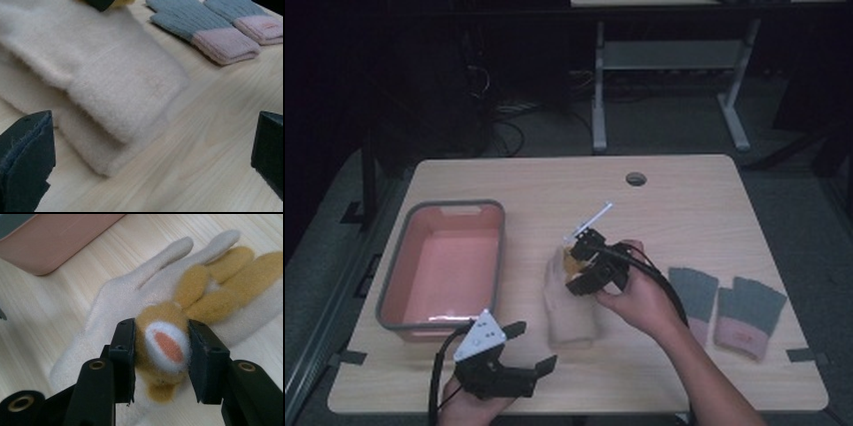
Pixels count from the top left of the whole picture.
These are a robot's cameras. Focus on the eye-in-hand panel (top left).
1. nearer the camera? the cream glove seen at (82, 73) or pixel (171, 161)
That would be the cream glove seen at (82, 73).
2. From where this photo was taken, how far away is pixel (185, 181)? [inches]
The camera is 7.2 inches from pixel (185, 181).
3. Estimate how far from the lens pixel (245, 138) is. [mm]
Roughly 227 millimeters from the viewpoint.
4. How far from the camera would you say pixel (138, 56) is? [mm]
I'd estimate 170 millimeters.
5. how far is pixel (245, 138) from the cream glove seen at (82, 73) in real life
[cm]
About 15.5 centimeters, straight-line.
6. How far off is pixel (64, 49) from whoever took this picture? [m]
It's about 0.153 meters away.
